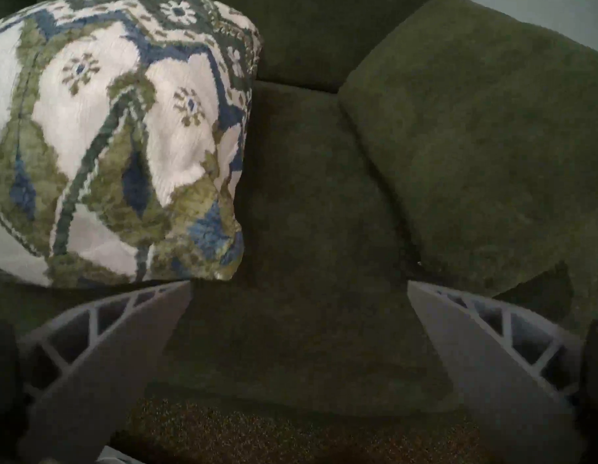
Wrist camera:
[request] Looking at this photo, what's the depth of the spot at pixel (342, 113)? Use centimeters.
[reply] 60.3 centimeters
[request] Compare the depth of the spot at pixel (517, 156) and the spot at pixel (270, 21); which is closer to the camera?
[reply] the spot at pixel (517, 156)
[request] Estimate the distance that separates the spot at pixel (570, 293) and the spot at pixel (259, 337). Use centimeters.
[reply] 31.4 centimeters
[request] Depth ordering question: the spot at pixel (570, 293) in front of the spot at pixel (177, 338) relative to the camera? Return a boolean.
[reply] true
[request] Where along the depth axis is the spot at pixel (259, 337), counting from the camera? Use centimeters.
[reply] 34.4 centimeters
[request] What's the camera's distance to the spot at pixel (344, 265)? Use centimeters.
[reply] 37.0 centimeters
